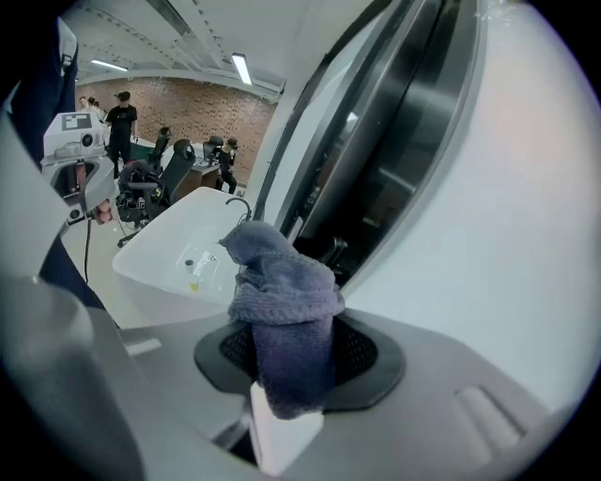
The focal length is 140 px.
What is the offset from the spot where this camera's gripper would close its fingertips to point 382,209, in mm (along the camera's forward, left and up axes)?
(13, -83, 77)

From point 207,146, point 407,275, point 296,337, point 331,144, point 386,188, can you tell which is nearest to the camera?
point 296,337

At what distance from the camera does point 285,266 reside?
0.090 m

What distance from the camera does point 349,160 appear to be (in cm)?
14.4

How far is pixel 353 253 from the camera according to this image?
141 mm

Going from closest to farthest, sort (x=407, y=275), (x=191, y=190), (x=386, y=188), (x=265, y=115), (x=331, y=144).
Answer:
(x=407, y=275)
(x=386, y=188)
(x=331, y=144)
(x=191, y=190)
(x=265, y=115)

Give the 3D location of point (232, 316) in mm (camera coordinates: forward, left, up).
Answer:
(76, 42, -49)

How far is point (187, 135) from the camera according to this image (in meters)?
2.622

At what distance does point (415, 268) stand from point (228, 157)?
2953 millimetres

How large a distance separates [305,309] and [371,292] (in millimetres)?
81

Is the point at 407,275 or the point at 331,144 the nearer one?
the point at 407,275

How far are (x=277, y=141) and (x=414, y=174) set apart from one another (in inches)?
105.69

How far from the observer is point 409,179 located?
9.8 cm

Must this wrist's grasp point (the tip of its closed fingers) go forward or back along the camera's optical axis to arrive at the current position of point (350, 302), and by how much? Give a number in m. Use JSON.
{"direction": "forward", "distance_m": 0.032}

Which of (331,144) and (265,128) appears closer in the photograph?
(331,144)

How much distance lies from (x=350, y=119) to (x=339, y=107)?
33 millimetres

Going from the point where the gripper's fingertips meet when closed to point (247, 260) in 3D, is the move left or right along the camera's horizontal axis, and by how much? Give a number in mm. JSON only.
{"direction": "left", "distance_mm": 33}

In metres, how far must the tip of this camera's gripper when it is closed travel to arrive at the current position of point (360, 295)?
0.072

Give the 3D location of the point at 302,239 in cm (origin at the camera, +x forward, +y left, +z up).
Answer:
(19.3, -0.3, -0.4)

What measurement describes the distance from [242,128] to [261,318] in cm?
420.7

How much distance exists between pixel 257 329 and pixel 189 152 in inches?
65.47

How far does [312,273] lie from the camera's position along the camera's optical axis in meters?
0.087

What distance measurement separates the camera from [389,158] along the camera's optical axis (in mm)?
118

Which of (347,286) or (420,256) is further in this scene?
(347,286)

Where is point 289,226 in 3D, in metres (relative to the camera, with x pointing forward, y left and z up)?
(0.225, 0.018, 0.015)

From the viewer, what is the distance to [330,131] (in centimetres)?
16.0

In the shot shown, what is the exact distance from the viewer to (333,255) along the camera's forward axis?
0.521 feet
